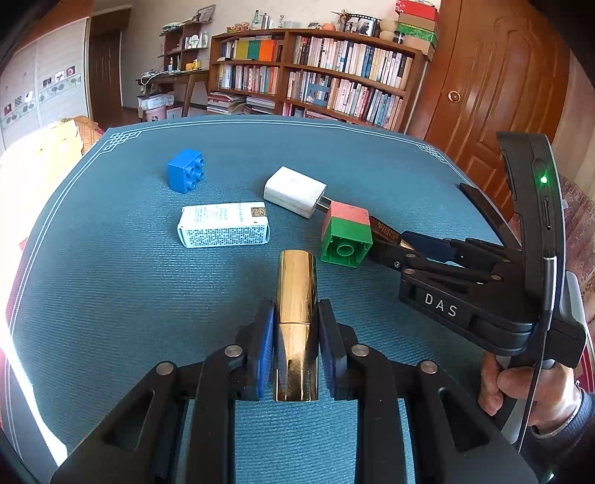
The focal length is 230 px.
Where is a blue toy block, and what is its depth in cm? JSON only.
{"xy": [185, 175], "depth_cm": 18.3}
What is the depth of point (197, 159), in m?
0.190
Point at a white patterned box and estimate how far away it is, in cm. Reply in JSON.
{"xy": [224, 224], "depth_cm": 15.3}
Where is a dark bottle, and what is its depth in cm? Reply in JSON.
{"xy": [385, 233], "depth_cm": 17.8}
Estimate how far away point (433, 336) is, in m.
0.144
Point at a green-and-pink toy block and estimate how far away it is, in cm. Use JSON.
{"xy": [347, 235], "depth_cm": 15.6}
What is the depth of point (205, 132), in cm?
30.6
